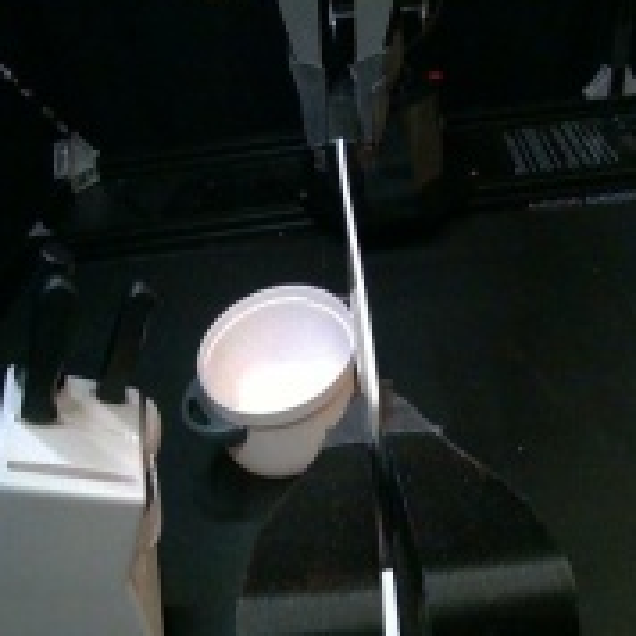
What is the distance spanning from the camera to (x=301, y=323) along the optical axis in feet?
1.240

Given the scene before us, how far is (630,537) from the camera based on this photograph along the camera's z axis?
0.286 meters

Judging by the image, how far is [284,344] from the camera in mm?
381

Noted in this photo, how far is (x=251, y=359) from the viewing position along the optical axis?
37.7 cm

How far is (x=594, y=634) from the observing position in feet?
0.844

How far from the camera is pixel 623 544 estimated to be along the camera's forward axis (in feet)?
0.930

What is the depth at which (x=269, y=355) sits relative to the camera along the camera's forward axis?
0.381 metres

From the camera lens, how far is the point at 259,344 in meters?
0.379
